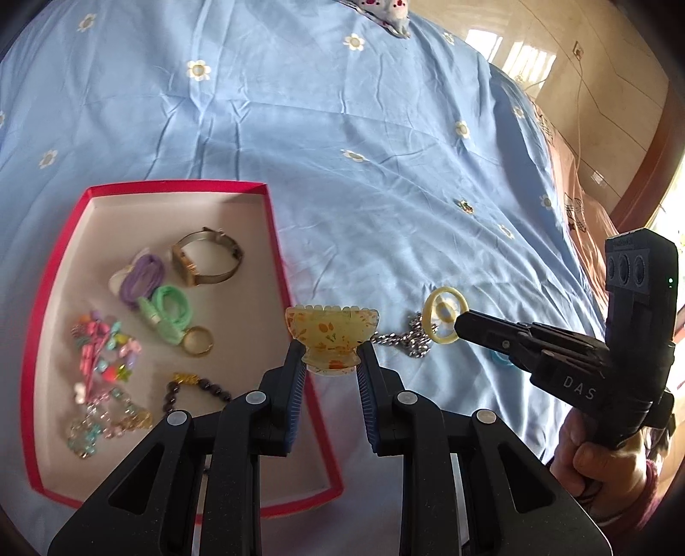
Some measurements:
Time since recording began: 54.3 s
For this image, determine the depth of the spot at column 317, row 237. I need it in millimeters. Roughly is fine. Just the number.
284
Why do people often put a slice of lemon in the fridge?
People do it to help freshen up unpleasant smells inside the fridge.
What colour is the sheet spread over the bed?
The sheet is light blue.
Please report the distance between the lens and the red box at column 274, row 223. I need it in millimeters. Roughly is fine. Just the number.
229
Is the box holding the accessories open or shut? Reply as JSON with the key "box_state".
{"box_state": "open"}
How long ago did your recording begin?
The recording began 54.3 s ago.
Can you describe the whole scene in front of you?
I'm looking at a bed covered with a flowery sheet, with a shallow tray of small accessories such as a watch, bracelets and hair ties on it. My gripper is in front, with a flower-patterned hair clip between its jaws. On the right, a person's hand is holding another black gripper near a ring-shaped item and a metal chain.
